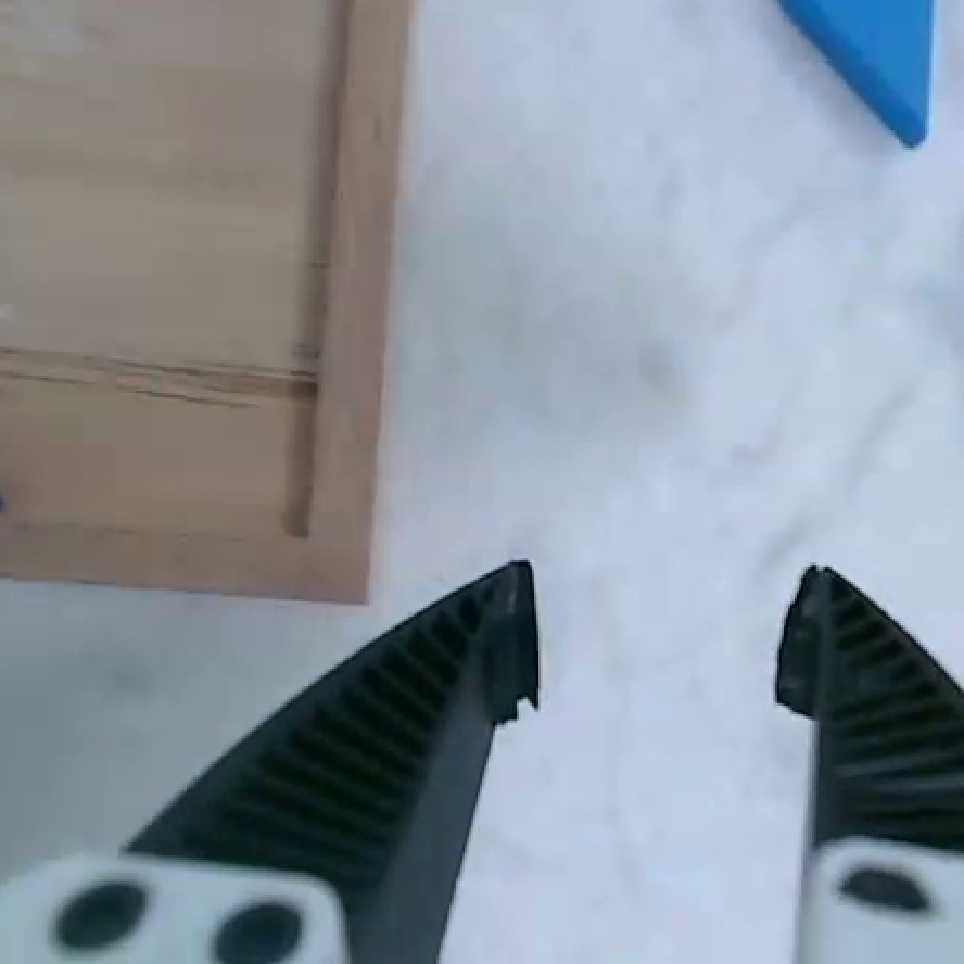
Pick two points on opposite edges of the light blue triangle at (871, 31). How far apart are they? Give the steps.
True size ≈ 2.1 cm
Edges: (797, 28), (932, 35)
Size in pixels = √((932 - 797)² + (35 - 28)²) = 135 px
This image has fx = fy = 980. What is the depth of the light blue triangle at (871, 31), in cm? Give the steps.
Distance from the camera = focal length · true size / size in pixels = 980 · 2.1 / 135 = 15.2 cm
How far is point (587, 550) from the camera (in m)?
0.164
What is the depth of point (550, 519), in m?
0.163
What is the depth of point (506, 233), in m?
0.161
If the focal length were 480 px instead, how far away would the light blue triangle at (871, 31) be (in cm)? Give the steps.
Distance from the camera = focal length · true size / size in pixels = 480 · 2.1 / 135 = 7.5 cm
